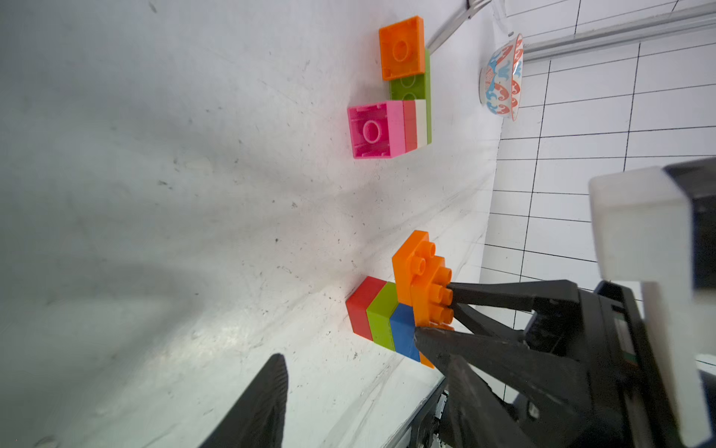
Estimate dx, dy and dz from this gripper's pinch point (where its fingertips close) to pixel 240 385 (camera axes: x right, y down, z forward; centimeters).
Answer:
(-6.4, 2.3, 2.8)

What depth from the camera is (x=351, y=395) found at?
0.209 m

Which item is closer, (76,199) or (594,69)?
(76,199)

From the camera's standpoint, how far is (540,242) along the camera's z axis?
62.4 centimetres

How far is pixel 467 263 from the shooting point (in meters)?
0.516

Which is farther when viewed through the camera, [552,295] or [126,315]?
[552,295]

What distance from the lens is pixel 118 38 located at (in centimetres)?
7.6

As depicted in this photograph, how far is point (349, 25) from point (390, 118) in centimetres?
6.1

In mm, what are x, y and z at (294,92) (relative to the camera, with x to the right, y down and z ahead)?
(-39, -64, 129)

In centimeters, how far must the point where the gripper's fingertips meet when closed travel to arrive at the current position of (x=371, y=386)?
16.7

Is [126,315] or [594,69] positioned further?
[594,69]

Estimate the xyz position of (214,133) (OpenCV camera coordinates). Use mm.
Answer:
(-62, -35, 101)

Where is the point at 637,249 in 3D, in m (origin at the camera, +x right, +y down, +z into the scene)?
(0.085, 0.007, 0.080)

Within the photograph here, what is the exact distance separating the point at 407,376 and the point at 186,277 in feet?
0.947

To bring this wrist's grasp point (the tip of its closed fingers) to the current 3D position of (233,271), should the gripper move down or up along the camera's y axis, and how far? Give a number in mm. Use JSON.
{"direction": "up", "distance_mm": 31}

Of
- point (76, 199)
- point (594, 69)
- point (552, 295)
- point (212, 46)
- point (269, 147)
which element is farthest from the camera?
point (594, 69)

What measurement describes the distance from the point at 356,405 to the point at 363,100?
0.232 metres

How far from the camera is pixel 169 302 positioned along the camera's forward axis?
3.73 inches

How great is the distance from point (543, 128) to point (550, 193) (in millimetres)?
161

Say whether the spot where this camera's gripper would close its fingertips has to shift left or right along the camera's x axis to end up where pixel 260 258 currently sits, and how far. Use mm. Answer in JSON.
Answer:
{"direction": "left", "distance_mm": 54}

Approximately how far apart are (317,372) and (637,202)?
0.594 feet

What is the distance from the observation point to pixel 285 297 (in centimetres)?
14.0

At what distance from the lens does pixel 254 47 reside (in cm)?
11.0

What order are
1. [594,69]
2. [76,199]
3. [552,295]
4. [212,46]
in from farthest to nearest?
[594,69] → [552,295] → [212,46] → [76,199]

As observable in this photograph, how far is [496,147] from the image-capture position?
62.8 cm

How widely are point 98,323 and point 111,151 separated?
0.051 meters

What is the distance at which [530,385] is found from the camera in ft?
0.364
